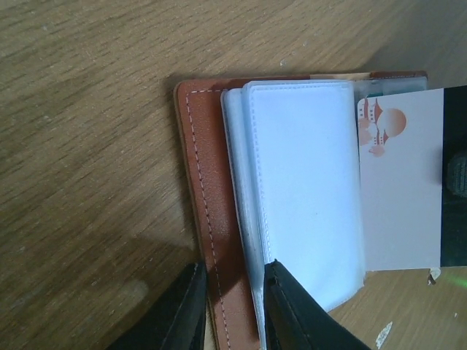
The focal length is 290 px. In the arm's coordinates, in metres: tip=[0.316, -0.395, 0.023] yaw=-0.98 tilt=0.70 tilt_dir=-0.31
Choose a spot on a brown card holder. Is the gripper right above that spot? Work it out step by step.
Brown card holder: at (197, 96)
Spot straight below the gripper: (225, 275)
Error right in the picture ≈ -0.012 m
Error up in the picture ≈ 0.060 m
Picture right, in the arm's axes = (cos(yaw), sin(yaw)) = (cos(-0.98), sin(-0.98)) = (0.557, -0.830)
Picture up, in the arm's axes = (-sin(yaw), cos(yaw)) = (0.830, 0.557)
Move = error right × picture right + error up × picture up = -0.012 × (0.557, -0.830) + 0.060 × (0.830, 0.557) = (0.043, 0.043) m
Target = tip + move = (0.316, -0.395) + (0.043, 0.043) = (0.359, -0.352) m
Length of the move = √(0.043² + 0.043²) = 0.061 m
Lined up (within 0.02 m)? 0.061 ≥ 0.02, so no
